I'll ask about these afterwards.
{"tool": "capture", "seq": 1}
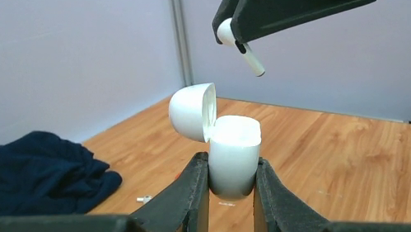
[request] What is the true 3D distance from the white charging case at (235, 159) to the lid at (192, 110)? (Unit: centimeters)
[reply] 2.5 cm
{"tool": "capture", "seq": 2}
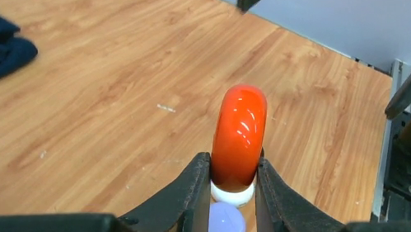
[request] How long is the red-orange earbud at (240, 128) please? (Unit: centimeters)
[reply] 4.5 cm
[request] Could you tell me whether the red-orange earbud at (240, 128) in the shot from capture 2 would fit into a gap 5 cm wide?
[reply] yep
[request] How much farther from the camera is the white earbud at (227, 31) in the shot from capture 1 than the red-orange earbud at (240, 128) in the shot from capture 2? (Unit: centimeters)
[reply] 3.6 cm
